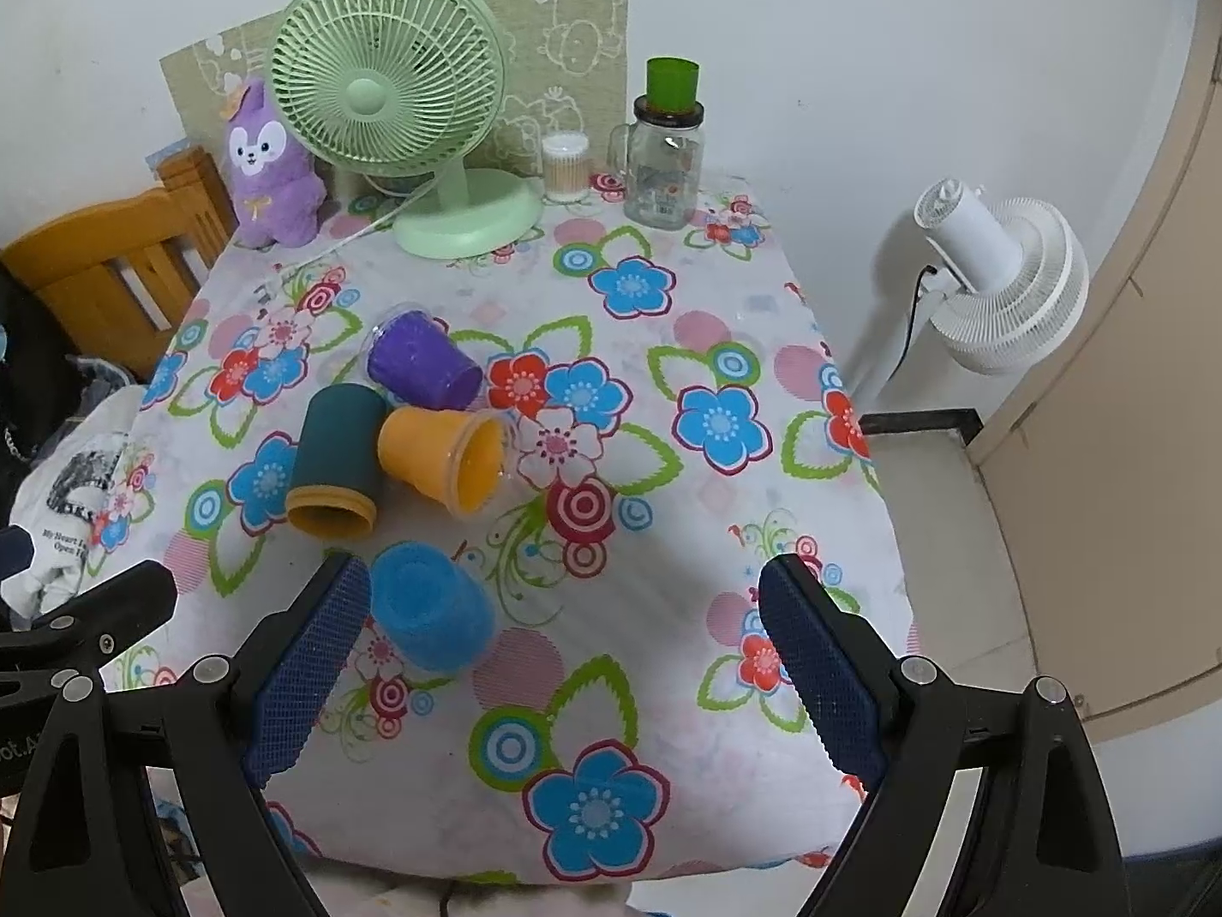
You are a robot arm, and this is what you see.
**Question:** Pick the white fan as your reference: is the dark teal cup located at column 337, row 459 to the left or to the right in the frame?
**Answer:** left

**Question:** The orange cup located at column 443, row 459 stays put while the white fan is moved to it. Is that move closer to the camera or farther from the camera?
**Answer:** closer

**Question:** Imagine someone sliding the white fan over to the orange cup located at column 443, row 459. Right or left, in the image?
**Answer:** left

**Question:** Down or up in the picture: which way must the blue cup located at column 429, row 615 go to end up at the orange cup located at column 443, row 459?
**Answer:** up

